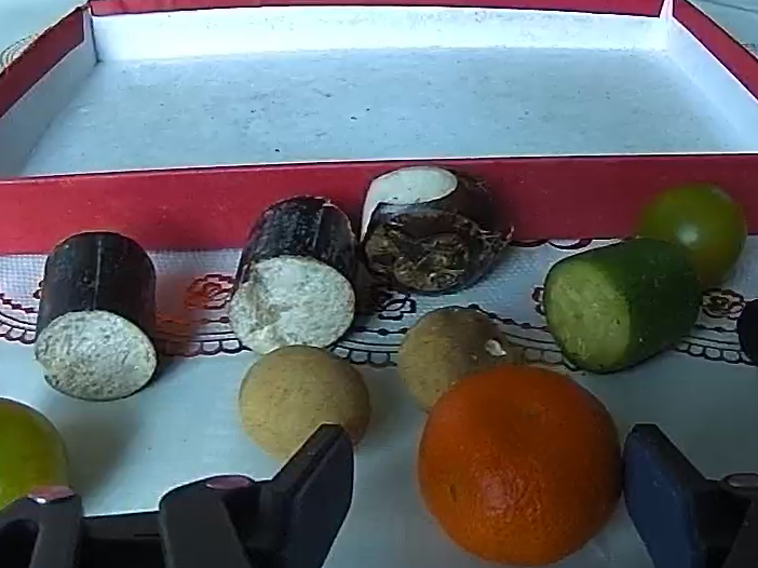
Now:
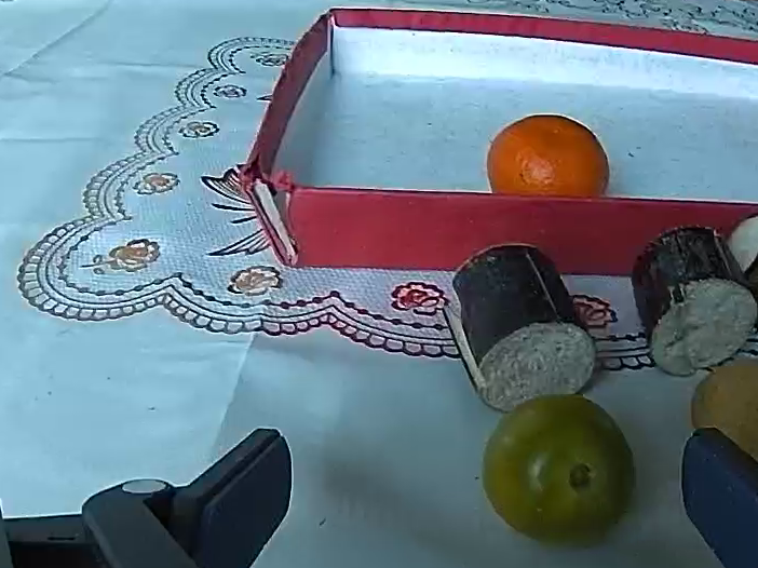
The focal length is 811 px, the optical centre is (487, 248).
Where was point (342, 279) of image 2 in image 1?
[5, 269]
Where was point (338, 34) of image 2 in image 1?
[96, 23]
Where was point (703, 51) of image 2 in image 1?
out of view
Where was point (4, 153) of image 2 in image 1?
out of view
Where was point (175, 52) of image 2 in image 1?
out of view
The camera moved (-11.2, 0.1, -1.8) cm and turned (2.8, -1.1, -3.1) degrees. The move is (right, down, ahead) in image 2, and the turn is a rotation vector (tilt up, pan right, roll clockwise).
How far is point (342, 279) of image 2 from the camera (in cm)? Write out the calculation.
Match in image 1: (5, 269)
Lens distortion: too large to triangulate
Depth by eye ~ 25.9 cm
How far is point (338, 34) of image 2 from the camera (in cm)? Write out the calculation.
Match in image 1: (96, 23)
Lens distortion: too large to triangulate
Depth by eye ~ 39.9 cm
